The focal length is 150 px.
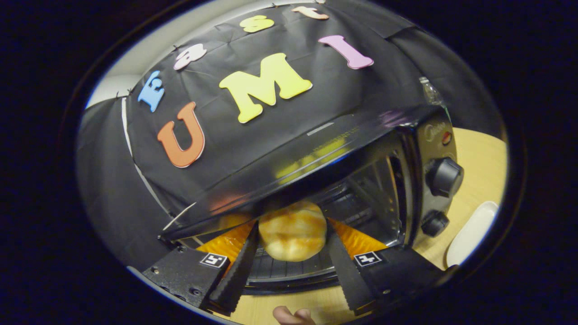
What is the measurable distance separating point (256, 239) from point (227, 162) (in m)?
0.529

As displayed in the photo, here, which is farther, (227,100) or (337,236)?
(227,100)

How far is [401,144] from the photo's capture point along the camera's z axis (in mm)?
69

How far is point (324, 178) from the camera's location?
0.249 feet

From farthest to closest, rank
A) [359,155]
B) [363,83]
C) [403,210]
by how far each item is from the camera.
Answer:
[363,83], [403,210], [359,155]

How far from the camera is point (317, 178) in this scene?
0.076m

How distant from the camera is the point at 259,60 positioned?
1.568 ft

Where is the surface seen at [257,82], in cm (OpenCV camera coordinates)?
(-14.5, -40.9, 50.8)

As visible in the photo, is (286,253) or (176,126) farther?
(176,126)

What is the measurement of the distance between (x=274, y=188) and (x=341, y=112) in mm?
549

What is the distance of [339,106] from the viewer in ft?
1.675

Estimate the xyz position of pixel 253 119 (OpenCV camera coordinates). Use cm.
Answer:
(-15.3, -21.2, 54.2)

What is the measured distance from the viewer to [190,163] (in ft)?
1.865

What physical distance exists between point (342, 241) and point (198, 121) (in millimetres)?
709

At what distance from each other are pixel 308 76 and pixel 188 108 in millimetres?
586

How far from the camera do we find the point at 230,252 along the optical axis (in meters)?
0.079

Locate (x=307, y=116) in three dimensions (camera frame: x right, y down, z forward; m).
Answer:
(0.067, -0.220, 0.530)

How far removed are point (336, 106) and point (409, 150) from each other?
20.72 inches

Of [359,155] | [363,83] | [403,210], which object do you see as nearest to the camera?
[359,155]

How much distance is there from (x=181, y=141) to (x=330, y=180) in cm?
74.5

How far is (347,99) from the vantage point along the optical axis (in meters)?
0.500

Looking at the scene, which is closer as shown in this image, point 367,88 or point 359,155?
point 359,155

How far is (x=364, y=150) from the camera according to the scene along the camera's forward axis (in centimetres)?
7.0
